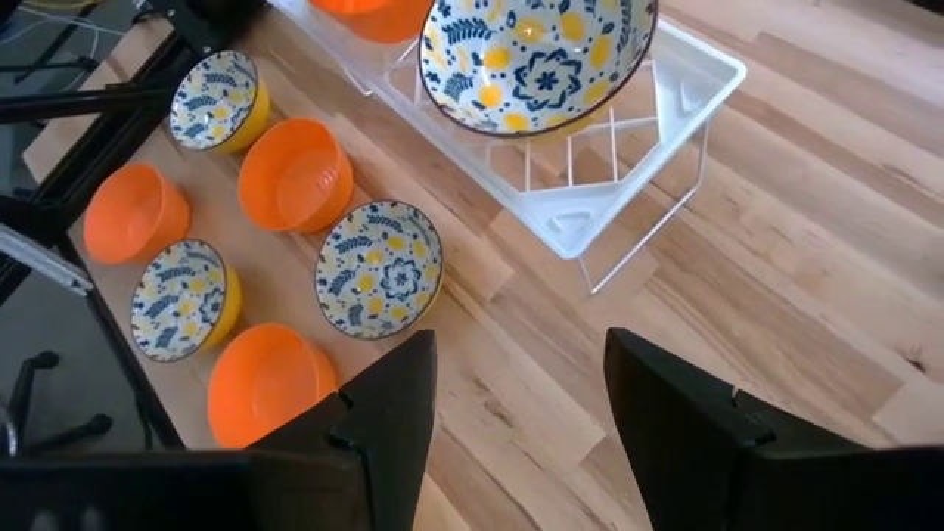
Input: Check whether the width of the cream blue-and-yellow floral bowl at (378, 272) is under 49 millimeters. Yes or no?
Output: no
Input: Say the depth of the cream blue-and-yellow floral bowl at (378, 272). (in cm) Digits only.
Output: 44.6
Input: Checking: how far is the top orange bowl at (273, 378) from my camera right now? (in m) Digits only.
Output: 0.463
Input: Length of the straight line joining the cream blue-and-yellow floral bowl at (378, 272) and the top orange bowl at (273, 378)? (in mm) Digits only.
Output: 150
